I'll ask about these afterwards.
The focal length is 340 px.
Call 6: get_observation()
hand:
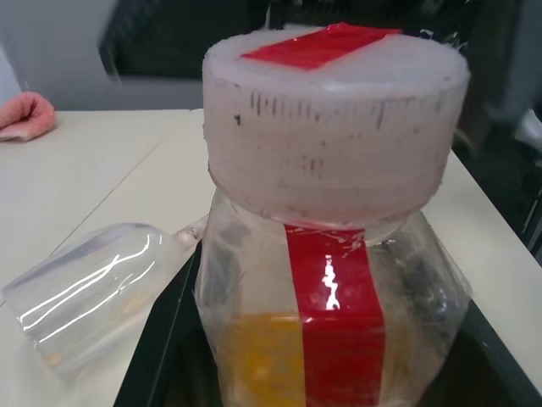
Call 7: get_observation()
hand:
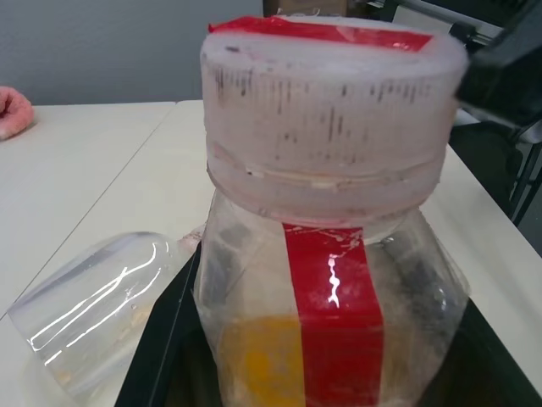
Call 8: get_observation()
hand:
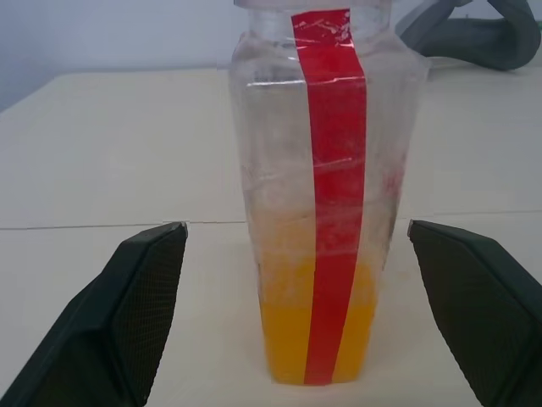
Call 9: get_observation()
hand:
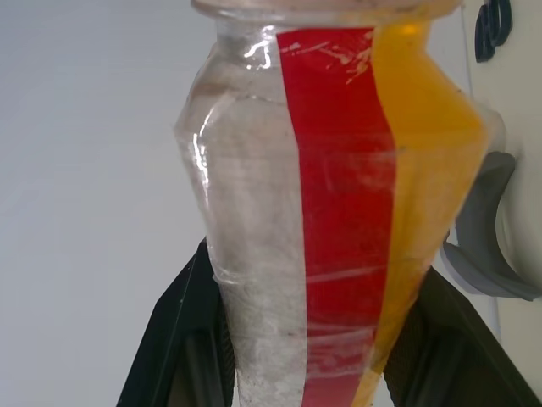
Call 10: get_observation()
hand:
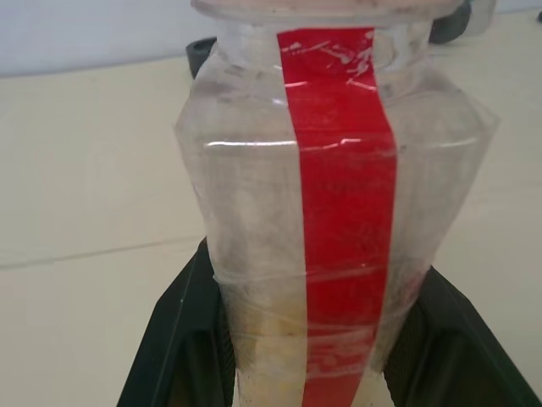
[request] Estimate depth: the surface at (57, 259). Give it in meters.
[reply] 0.213 metres
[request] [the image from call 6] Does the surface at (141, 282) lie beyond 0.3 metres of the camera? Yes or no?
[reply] No
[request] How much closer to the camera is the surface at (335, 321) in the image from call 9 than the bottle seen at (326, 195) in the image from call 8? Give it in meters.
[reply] 0.027 metres
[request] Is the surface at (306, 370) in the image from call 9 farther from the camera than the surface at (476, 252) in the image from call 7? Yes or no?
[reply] No
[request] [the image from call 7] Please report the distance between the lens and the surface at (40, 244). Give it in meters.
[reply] 0.293 metres
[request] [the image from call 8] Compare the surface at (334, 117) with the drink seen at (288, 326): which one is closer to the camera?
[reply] The surface at (334, 117)
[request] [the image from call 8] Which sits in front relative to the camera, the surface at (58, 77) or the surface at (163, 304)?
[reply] The surface at (163, 304)
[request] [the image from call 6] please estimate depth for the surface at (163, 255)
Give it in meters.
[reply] 0.204 metres
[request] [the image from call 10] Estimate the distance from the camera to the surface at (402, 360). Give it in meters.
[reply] 0.066 metres
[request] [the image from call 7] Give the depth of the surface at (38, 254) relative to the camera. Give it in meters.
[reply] 0.283 metres
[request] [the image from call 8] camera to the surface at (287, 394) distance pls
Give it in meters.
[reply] 0.141 metres
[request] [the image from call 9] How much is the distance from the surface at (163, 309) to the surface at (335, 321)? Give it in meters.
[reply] 0.033 metres
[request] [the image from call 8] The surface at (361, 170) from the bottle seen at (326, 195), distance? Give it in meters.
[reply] 0.011 metres
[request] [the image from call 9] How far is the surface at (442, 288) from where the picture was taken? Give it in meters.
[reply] 0.068 metres
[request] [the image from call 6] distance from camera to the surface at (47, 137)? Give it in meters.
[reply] 0.531 metres
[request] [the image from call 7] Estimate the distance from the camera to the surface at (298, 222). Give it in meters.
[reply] 0.061 metres
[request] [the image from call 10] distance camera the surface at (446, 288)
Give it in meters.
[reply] 0.067 metres
